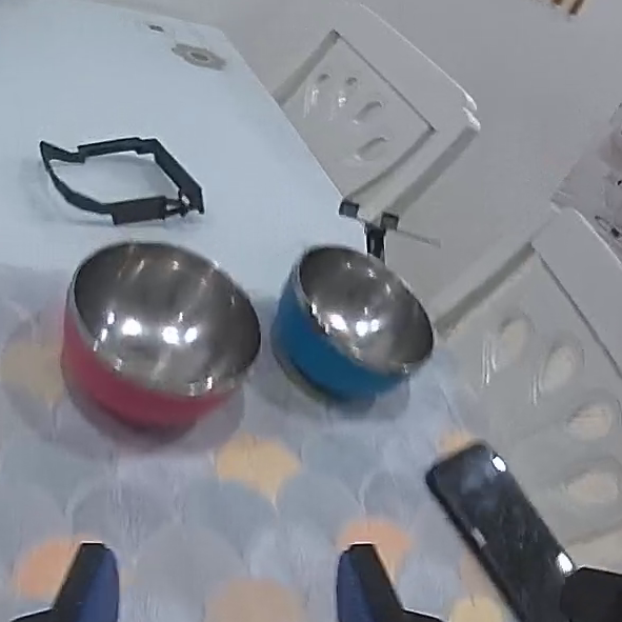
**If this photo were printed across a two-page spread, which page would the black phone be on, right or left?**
right

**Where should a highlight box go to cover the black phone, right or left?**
right

